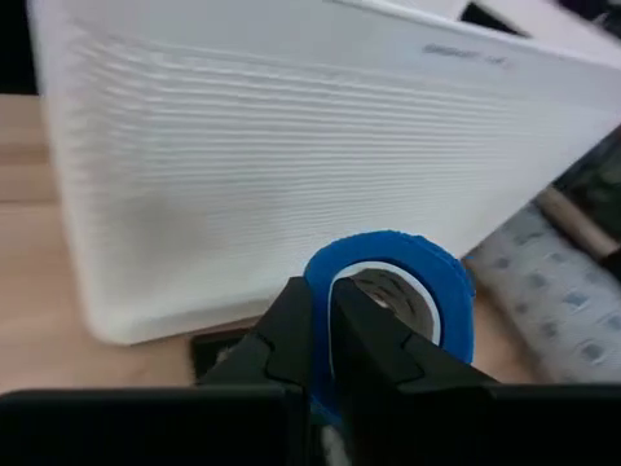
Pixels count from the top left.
How far does pixel x=418, y=260 lie from the point of view of this shot? (Unit: cm) Roughly is fine. Digits only.
11
Say the depth of pixel x=221, y=119. (Unit: cm) Roughly is fine. Digits only.
14
Which is closer: pixel x=264, y=64, pixel x=51, y=260?
pixel x=264, y=64
How far is pixel x=40, y=293 from where the picture was taken? (Unit: cm) Roughly is fine. Digits only.
25
From the camera, how far is pixel x=405, y=369? (Unit: cm) Roughly is fine. Digits only.
6
Give me the depth of pixel x=500, y=106. (Unit: cm) Roughly is fine. Digits only.
20
